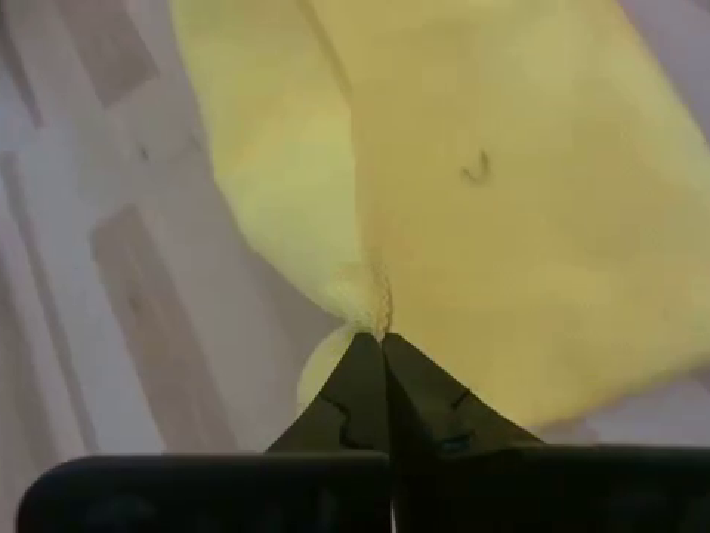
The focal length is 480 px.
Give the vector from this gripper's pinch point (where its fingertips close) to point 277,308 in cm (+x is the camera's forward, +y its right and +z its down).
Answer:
(14.0, -4.5, 0.3)

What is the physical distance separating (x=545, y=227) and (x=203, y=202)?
0.601ft

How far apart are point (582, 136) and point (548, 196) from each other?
0.03 meters

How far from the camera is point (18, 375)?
27.9 cm

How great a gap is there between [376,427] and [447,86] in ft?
0.72

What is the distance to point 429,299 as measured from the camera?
0.729 ft

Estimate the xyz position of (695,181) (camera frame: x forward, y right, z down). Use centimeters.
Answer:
(21.2, 14.5, -3.6)

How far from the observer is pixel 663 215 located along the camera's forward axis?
21.1cm

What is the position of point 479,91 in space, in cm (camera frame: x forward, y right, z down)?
(24.5, 6.2, -8.8)

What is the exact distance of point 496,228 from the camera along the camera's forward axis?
0.739 feet

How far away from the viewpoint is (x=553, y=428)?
0.662 ft

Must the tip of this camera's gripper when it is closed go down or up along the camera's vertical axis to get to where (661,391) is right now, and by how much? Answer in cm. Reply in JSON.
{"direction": "down", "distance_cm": 3.1}

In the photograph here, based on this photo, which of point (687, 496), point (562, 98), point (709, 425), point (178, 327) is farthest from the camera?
point (178, 327)

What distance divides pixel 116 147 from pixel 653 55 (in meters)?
0.30

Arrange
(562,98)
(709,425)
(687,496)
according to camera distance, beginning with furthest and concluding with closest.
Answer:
1. (562,98)
2. (709,425)
3. (687,496)

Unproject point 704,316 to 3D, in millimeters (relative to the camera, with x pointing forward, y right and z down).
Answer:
(197, 139, 20)

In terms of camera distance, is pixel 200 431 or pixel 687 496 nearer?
pixel 687 496

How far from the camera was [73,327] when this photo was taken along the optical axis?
0.908 feet

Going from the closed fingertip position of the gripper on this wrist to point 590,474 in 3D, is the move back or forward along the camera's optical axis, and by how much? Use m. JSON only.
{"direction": "back", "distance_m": 0.074}

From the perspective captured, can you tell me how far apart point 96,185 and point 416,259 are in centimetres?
21.2

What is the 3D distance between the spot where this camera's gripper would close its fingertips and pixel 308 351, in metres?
0.14

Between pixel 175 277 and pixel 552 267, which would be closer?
pixel 552 267

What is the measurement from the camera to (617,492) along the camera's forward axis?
3.6 centimetres

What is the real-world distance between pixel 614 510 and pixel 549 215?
20.2 cm

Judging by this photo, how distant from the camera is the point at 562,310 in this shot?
0.21m

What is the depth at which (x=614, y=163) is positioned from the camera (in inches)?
8.73

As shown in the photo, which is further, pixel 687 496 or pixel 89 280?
pixel 89 280
